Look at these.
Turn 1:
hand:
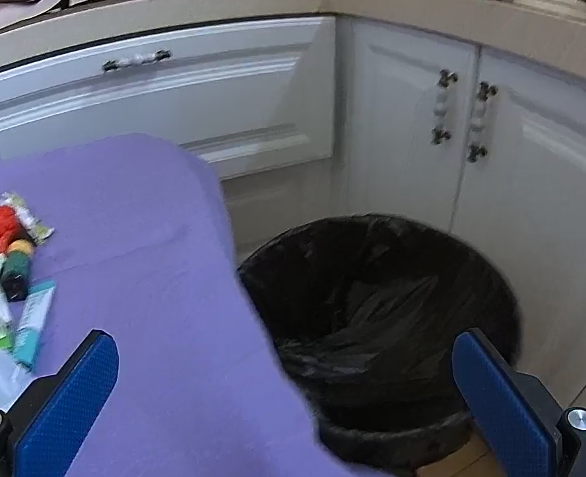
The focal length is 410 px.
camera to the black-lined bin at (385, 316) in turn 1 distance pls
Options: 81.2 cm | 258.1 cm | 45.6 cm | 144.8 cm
45.6 cm
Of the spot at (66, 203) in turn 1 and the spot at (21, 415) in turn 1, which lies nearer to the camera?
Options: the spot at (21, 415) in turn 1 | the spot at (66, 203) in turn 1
the spot at (21, 415) in turn 1
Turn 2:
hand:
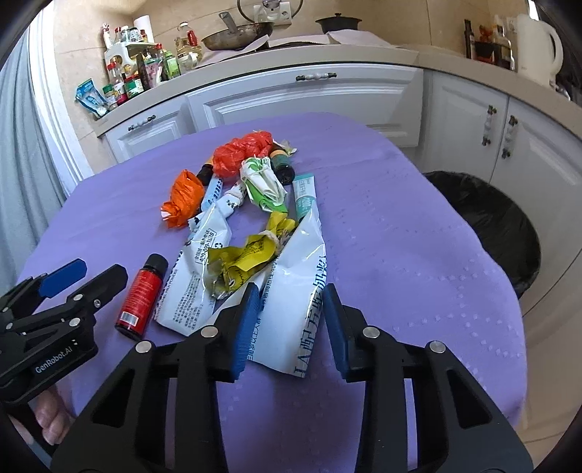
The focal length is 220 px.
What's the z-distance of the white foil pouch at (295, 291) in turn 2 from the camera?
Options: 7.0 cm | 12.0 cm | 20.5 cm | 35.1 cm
12.0 cm
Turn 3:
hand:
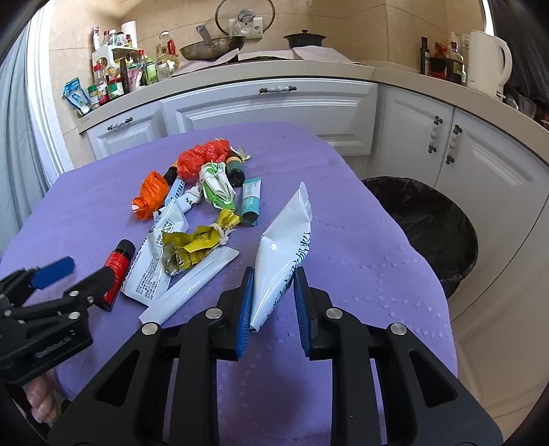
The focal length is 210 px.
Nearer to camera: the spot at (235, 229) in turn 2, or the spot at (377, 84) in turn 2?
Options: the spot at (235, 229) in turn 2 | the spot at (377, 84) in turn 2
the spot at (235, 229) in turn 2
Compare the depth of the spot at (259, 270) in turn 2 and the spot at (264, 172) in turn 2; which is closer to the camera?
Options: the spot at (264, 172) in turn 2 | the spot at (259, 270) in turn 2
the spot at (259, 270) in turn 2
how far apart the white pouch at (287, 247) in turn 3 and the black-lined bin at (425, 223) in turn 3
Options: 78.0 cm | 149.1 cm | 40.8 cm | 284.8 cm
40.8 cm
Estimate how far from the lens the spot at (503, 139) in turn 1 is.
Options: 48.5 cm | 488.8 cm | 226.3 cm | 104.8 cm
48.5 cm
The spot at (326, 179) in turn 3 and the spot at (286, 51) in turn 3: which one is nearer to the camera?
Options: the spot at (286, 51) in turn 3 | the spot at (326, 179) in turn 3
the spot at (326, 179) in turn 3
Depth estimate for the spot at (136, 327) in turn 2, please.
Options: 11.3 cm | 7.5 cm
11.3 cm
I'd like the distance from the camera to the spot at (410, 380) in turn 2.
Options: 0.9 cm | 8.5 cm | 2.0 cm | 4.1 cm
8.5 cm
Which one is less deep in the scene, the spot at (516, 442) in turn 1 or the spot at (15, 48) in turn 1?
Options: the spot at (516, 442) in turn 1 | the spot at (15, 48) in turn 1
the spot at (516, 442) in turn 1
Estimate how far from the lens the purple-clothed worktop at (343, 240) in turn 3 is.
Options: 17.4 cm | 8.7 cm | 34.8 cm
17.4 cm
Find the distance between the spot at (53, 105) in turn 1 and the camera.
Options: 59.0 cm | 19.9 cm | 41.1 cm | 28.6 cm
59.0 cm
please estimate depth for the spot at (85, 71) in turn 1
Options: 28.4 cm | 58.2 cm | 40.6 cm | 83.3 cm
58.2 cm
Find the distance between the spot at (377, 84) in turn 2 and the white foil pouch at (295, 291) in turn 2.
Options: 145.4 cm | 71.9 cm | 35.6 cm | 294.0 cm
71.9 cm
